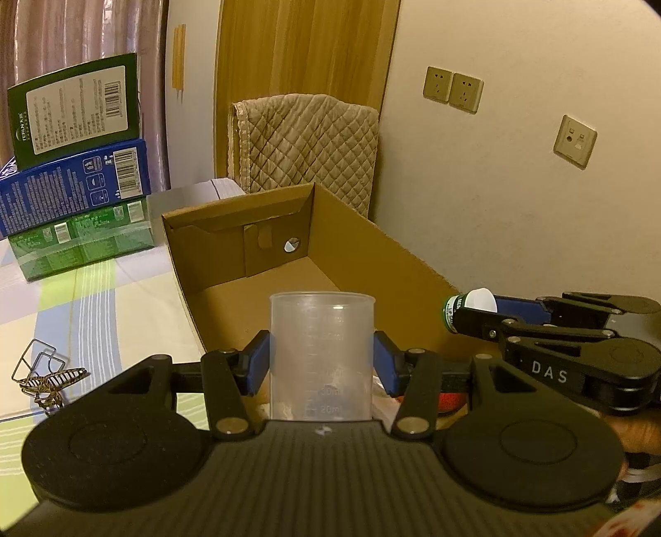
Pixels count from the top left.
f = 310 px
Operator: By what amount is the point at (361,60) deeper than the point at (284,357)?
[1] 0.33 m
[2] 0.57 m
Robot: 2
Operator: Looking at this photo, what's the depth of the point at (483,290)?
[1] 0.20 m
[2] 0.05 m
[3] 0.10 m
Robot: 1
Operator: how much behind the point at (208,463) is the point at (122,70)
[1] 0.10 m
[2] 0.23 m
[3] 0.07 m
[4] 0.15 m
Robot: 2
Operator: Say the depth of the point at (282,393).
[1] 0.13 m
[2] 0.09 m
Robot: 1
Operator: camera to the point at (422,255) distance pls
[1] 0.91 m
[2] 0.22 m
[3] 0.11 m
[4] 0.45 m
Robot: 1
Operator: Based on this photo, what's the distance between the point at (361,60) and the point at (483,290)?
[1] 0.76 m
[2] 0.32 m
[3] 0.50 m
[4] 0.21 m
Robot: 1
